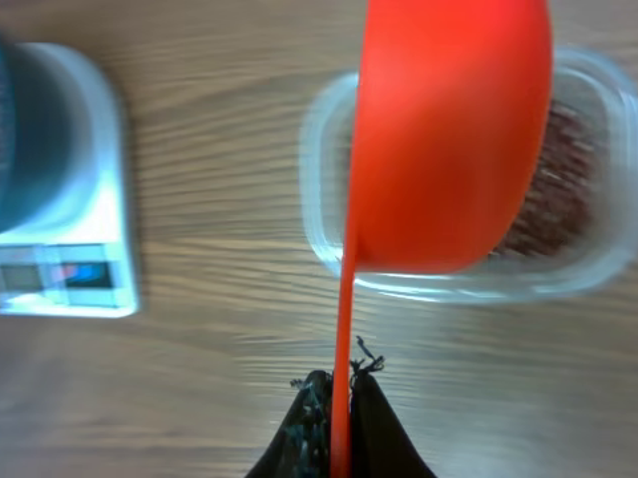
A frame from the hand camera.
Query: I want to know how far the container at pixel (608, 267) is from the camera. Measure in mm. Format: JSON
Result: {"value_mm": 243}
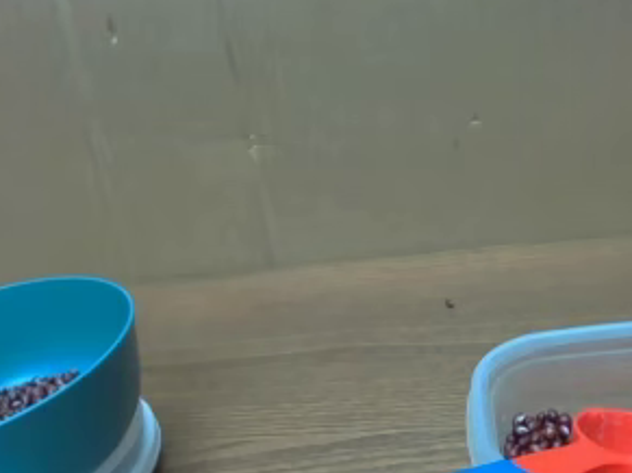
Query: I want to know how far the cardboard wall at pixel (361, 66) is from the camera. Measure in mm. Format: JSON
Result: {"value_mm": 583}
